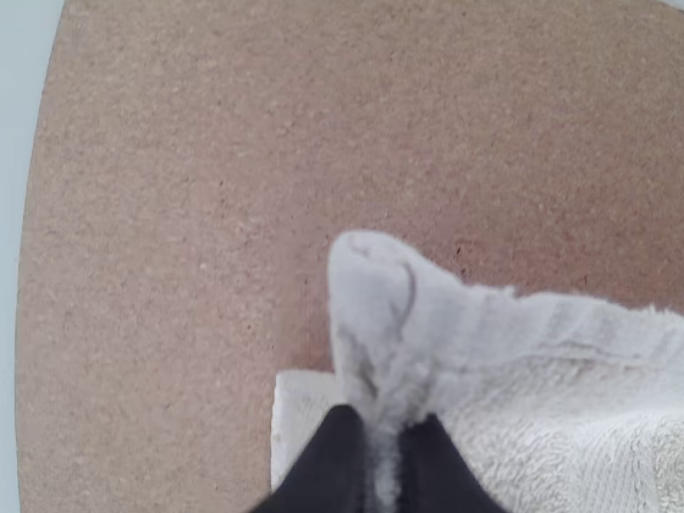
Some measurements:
1. What's the distance from my viewpoint to point column 401, row 150?
1: 131 mm
2: 209 mm
2
2. What's the distance from my viewpoint to point column 567, row 246?
1: 218 mm
2: 147 mm
1
3. What's the distance from my viewpoint to point column 232, row 390?
1: 439 mm
2: 213 mm
3: 906 mm
4: 1870 mm
2
4. What's the distance from my viewpoint to point column 562, row 221?
1: 110 mm
2: 217 mm
2
5. What's the distance from my viewpoint to point column 25, row 348?
1: 130 mm
2: 205 mm
2
6. What's the distance from my viewpoint to point column 100, row 189?
1: 327 mm
2: 202 mm
2
